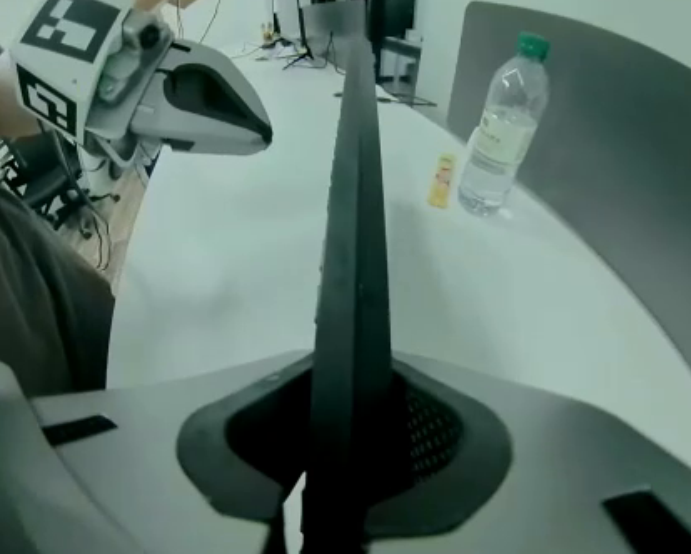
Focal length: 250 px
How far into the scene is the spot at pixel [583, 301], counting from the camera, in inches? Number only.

8.9

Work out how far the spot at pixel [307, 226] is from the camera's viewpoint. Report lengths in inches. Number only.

12.2

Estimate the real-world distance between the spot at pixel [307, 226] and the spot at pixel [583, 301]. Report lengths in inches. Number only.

13.6

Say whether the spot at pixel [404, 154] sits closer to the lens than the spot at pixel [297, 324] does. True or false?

false

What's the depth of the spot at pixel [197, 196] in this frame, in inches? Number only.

13.8

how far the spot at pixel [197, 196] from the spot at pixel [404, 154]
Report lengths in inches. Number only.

13.9

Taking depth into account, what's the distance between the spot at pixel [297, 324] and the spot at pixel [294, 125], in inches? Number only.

17.4

